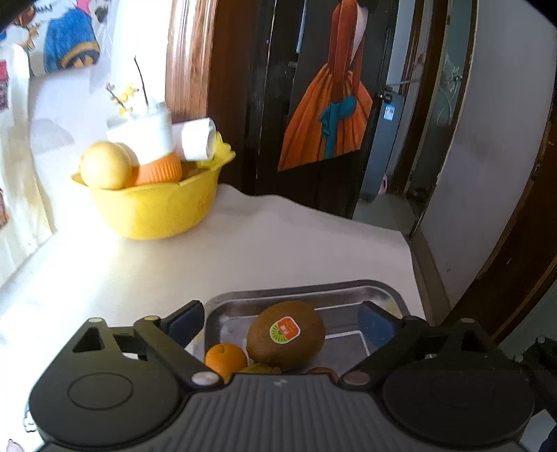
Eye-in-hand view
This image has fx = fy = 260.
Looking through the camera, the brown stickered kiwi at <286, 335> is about 6.9 inches away.
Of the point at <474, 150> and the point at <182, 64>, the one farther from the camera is the point at <474, 150>.
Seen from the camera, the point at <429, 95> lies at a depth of 62.7 inches.
